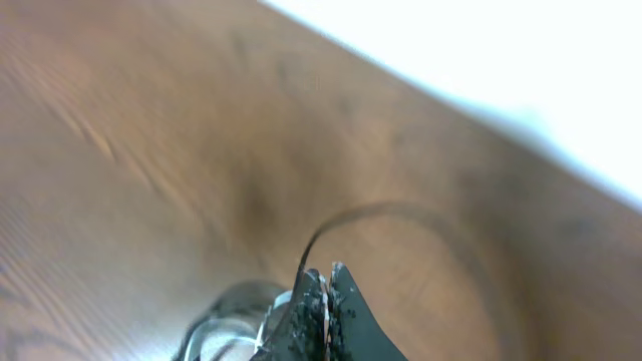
Depth-wise, of the spot at pixel x=529, y=279 and the spot at pixel x=167, y=27, the nearer is the spot at pixel x=529, y=279.
From the viewpoint of this photo, the spot at pixel x=306, y=46 is 515 millimeters away.
The photo places the spot at pixel x=592, y=240 at a depth of 420 millimeters.
Along the camera's viewing axis, the spot at pixel x=404, y=155 is 454 millimeters out.
